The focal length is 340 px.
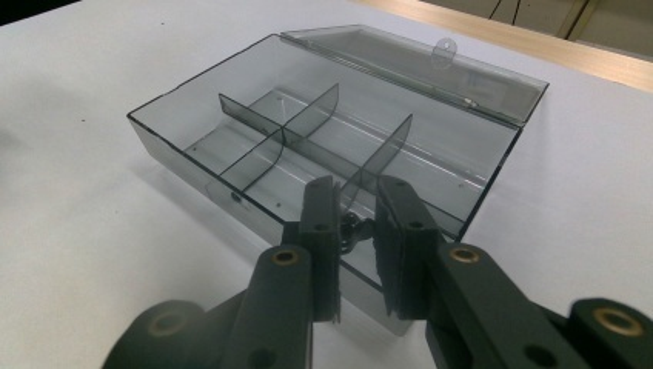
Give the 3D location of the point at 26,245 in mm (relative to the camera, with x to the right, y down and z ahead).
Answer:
(-167, 34, 185)

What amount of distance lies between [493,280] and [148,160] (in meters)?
0.23

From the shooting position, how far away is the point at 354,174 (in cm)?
18.4

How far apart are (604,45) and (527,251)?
1366mm

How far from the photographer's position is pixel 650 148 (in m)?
0.23

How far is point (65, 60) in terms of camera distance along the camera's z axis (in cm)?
31.2

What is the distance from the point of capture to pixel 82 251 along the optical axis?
182 millimetres

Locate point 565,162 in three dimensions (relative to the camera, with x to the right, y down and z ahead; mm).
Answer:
(159, -14, 220)

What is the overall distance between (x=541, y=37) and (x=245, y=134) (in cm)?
35.3

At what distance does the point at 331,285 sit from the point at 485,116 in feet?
0.50

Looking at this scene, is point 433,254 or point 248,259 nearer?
point 433,254

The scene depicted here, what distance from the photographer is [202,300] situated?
163 millimetres

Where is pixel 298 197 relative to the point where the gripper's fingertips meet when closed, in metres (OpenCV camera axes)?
(-0.026, 0.002, 0.090)

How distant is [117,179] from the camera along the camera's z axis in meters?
0.22

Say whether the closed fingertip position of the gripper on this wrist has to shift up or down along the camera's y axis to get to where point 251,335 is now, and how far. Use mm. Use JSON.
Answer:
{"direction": "down", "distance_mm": 16}

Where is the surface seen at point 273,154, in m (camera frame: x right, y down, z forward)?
(-0.035, -0.020, 0.222)

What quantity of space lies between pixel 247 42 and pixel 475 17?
27.9 cm

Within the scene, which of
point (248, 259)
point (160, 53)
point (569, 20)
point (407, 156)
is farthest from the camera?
point (569, 20)

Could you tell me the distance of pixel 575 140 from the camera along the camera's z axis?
9.21 inches

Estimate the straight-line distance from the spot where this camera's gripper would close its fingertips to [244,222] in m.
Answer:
0.08

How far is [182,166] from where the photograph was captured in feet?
0.59

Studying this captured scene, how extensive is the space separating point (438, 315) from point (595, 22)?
146.2 cm

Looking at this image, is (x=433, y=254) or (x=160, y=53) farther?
(x=160, y=53)

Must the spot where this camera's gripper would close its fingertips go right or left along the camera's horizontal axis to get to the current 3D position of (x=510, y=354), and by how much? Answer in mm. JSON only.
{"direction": "right", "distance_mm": 17}

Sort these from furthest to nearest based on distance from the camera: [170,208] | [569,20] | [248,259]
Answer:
[569,20] > [170,208] > [248,259]

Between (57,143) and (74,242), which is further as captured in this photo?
(57,143)

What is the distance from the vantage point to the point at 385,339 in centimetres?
15.0
